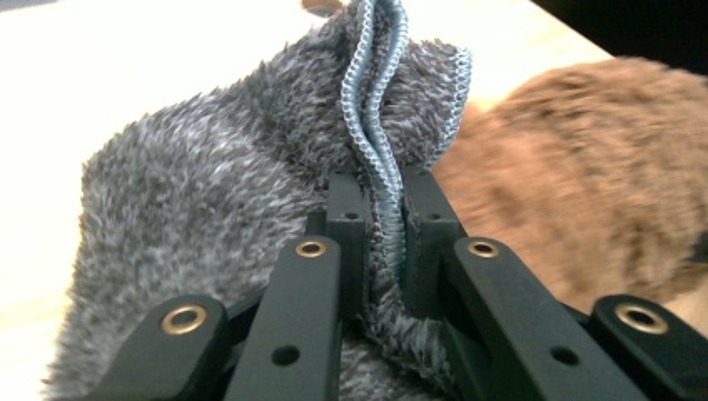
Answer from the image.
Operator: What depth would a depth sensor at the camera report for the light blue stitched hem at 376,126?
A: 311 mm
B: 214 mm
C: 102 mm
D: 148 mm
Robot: C
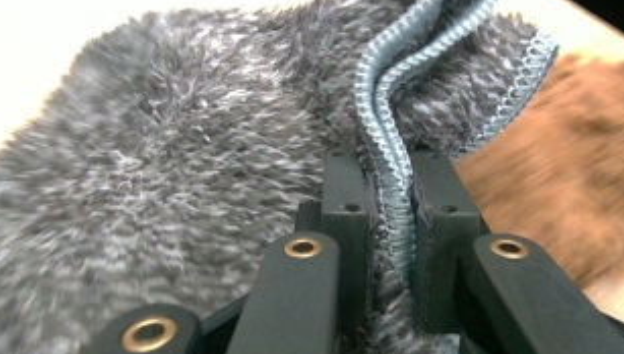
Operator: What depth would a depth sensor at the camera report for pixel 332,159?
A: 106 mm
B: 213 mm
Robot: A
